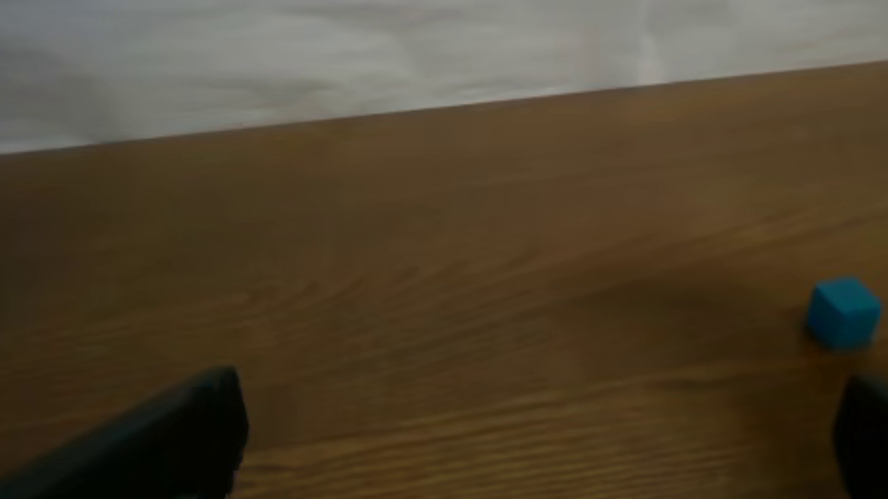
> Along the gripper's pointing direction, how far is the fingertip plane from the lone cube @ (845,312)? Answer in cm. Just the number.
20.0
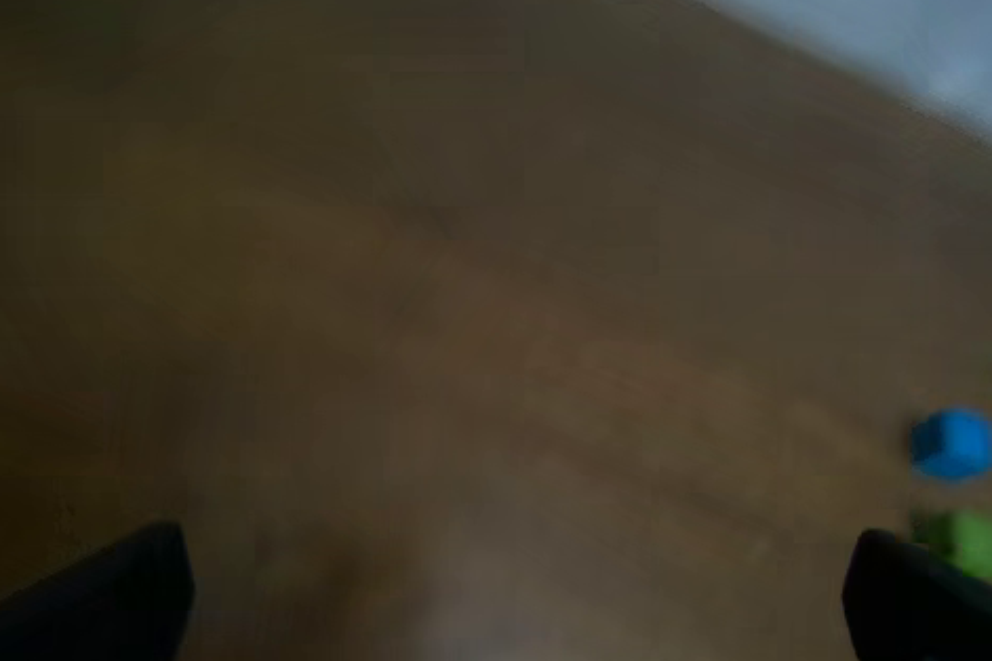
> Along the gripper's pointing direction, how far is the fingertip plane from the blue cube @ (950,443)? Answer in cm. Just the number.
23.0
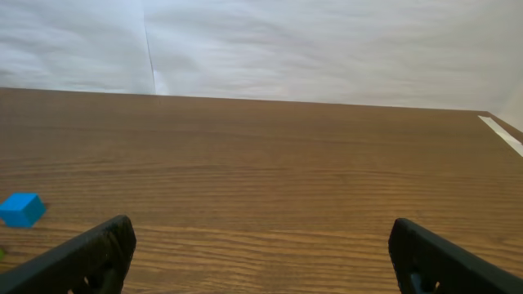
> Along the gripper's pointing direction, how far is the fingertip plane from the blue cube @ (20,209)? Answer in cm. Just the number.
14.5
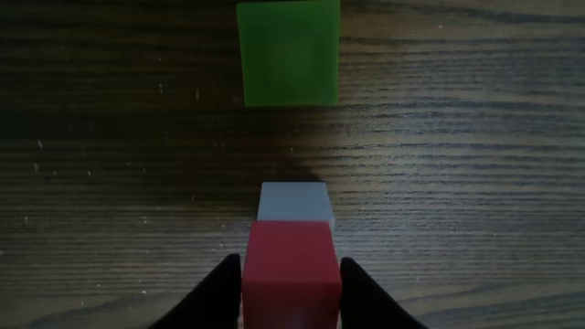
> Along the gripper's pointing direction, how far is the fingertip plane from the pale cube @ (293,201)? Answer in cm. Just the number.
2.0
